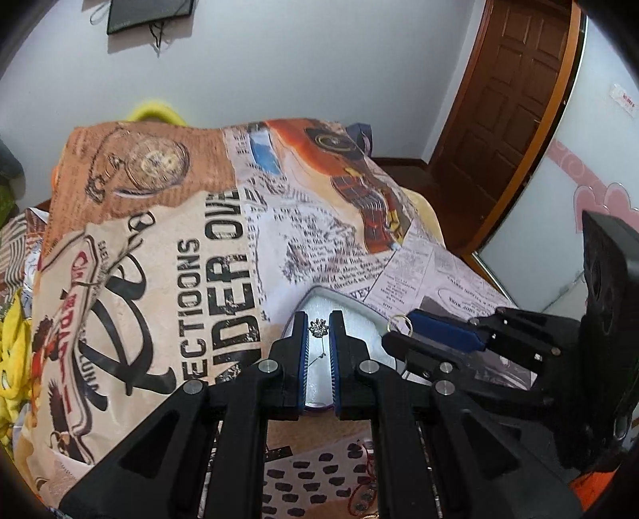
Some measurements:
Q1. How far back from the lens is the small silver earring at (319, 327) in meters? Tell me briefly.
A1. Looks like 0.19 m.

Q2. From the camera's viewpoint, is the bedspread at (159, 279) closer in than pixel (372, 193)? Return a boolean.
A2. True

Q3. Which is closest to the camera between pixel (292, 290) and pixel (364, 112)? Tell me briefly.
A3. Should be pixel (292, 290).

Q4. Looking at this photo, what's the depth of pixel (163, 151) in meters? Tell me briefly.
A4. Roughly 0.37 m from the viewpoint.

